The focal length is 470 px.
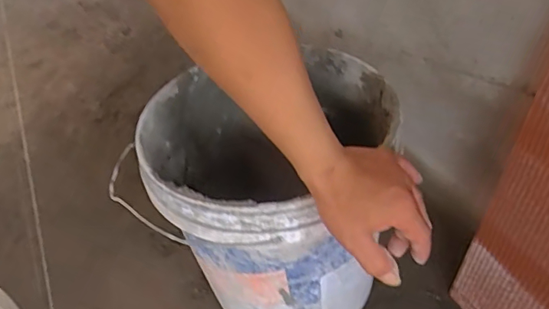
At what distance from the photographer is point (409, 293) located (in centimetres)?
72.9

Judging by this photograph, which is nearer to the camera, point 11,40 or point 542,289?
point 542,289

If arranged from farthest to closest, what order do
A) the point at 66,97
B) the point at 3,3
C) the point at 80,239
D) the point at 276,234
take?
the point at 3,3 > the point at 66,97 > the point at 80,239 > the point at 276,234

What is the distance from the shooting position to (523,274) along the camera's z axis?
577 millimetres

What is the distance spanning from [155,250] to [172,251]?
0.036 metres

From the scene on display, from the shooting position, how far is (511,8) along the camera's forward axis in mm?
541

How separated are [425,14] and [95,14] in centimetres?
133.3

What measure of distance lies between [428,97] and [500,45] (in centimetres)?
17.1

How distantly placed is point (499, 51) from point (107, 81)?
108.4cm

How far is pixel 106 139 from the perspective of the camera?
1.099m

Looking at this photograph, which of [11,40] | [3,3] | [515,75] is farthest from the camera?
[3,3]

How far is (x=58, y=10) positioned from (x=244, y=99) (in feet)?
5.353

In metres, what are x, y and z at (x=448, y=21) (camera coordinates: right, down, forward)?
(0.246, -0.189, 0.649)

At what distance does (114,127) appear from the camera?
1137 mm

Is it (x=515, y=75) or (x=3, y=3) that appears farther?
(x=3, y=3)

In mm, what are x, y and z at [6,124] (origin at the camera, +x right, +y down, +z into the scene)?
(-683, -76, 1218)

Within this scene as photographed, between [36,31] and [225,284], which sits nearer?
[225,284]

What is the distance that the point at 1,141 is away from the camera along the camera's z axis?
3.885 feet

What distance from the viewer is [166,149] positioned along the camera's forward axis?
0.630 m

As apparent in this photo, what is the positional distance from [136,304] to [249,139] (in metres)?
0.347

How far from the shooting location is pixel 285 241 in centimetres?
46.8

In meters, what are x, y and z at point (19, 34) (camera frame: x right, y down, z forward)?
(-0.875, -0.411, 1.639)

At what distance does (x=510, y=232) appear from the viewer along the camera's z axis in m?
0.578
